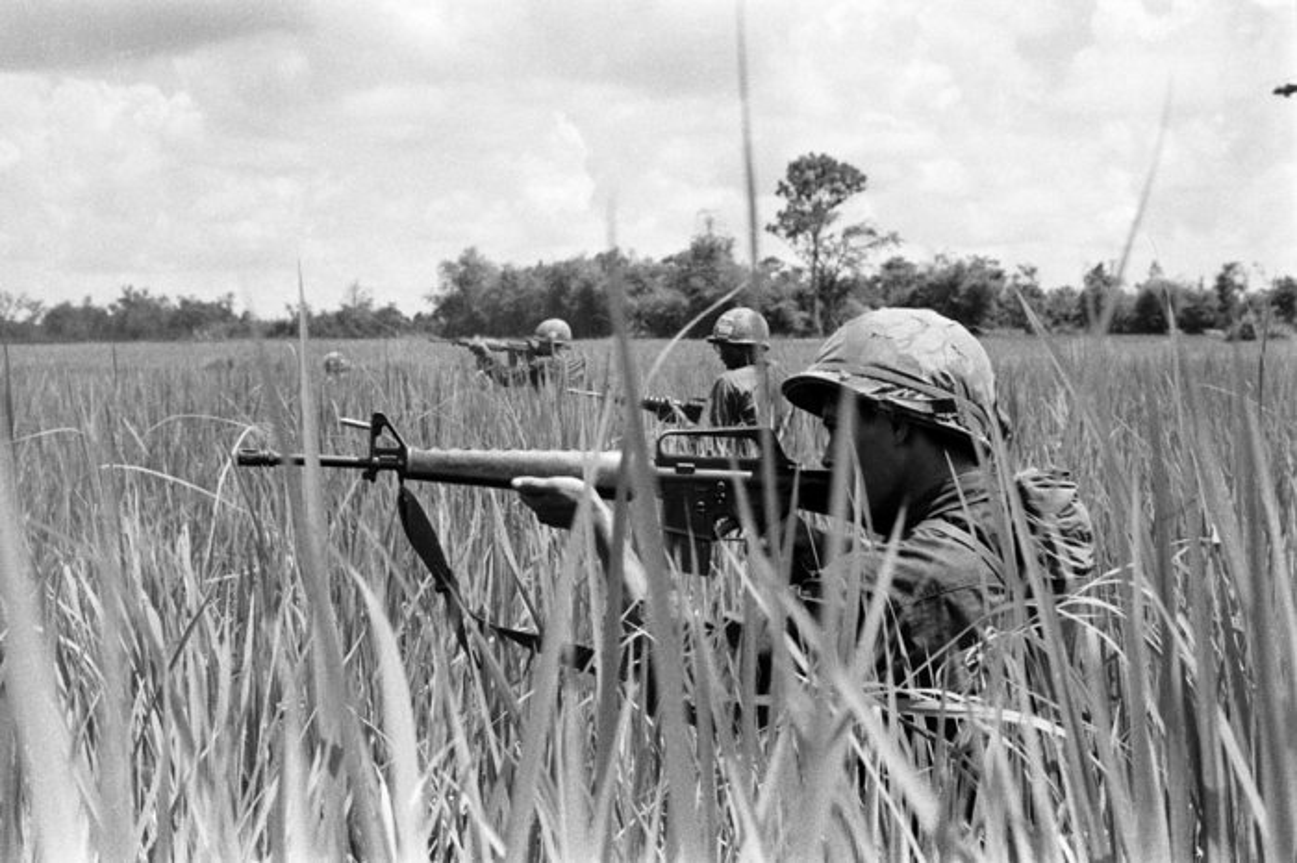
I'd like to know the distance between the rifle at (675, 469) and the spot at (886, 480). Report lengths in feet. approximately 0.9 ft
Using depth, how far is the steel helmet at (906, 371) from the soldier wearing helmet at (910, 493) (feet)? approximately 0.5 ft
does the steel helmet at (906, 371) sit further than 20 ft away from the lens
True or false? false
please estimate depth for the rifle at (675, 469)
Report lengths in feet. approximately 8.3 ft
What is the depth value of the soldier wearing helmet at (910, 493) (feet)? approximately 8.4 ft
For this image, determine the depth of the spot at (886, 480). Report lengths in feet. approximately 8.4 ft
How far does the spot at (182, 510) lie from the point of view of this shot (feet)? approximately 10.4 ft
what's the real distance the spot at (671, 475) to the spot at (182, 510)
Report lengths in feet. approximately 3.4 ft
